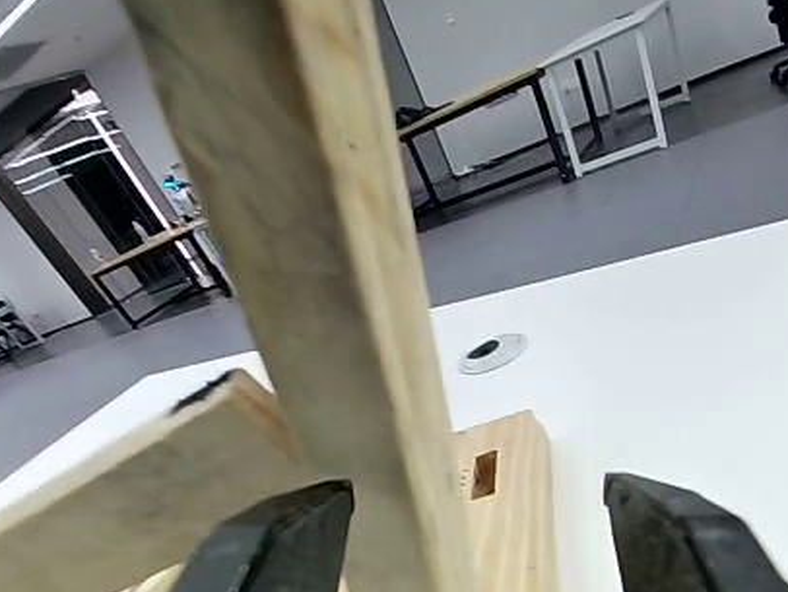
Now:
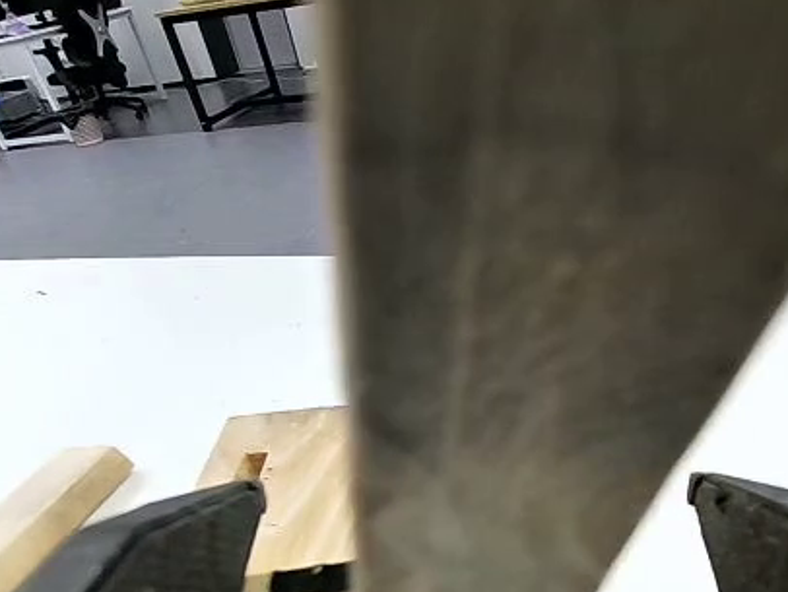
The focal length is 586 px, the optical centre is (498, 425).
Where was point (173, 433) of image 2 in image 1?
hidden
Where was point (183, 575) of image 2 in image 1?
on the gripper
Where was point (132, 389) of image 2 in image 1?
hidden
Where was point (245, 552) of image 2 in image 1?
on the gripper
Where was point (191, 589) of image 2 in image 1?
on the gripper
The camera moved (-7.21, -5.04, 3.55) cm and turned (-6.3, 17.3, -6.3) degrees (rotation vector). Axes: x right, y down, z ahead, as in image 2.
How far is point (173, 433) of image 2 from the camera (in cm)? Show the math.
Match in image 1: hidden, so can't triangulate
Estimated depth ≈ 31.6 cm
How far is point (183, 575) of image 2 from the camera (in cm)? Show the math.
Match in image 1: it moves with the camera, so can't triangulate
Estimated depth ≈ 7.6 cm
